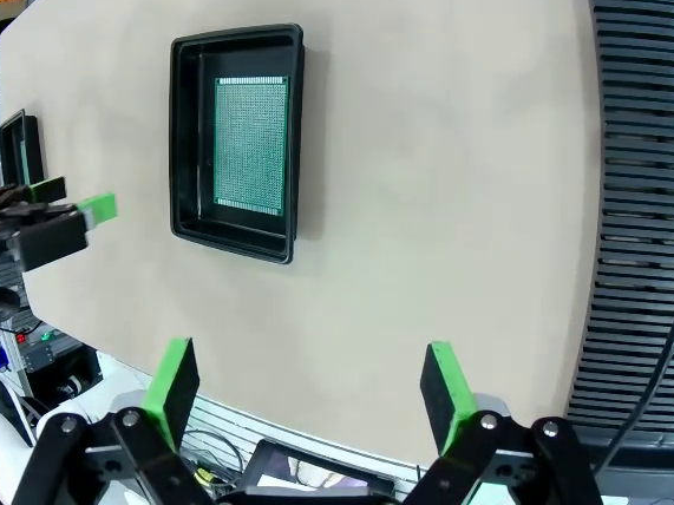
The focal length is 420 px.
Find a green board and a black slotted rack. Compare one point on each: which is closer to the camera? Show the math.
Green board: at (249, 103), depth ≈ 35.8 cm
Black slotted rack: at (637, 139), depth ≈ 19.6 cm
Comparison: 19.6 < 35.8
Closer: black slotted rack
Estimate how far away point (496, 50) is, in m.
0.247
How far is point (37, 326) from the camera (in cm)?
169.3
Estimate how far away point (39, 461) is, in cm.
7.7
